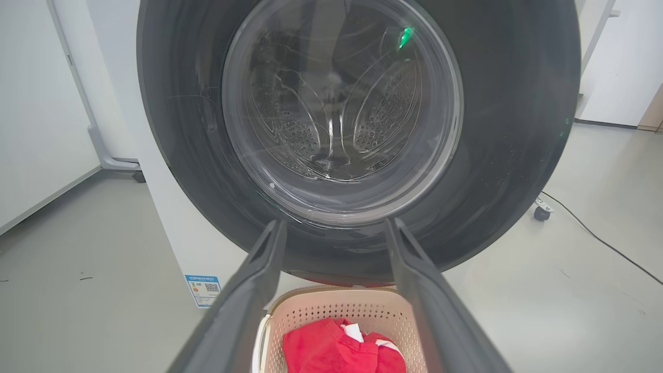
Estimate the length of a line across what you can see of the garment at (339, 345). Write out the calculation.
Actual span ≈ 18.6 cm
Edges: (282, 345), (387, 345)
Span in the image = 387 - 282 = 105 px
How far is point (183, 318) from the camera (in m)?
0.545
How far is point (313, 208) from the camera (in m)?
0.412
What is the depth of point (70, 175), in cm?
77.3
